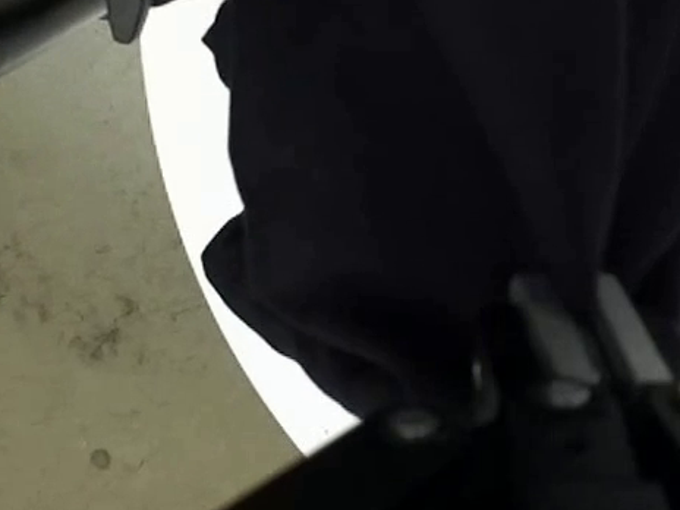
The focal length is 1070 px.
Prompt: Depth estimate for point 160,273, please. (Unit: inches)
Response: 58.3

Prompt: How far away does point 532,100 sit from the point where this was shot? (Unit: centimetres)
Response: 17.2

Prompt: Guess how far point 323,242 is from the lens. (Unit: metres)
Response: 0.197

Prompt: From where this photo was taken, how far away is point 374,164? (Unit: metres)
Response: 0.191

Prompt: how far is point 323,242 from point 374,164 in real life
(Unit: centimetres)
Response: 1.8

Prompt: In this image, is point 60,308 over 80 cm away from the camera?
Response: Yes

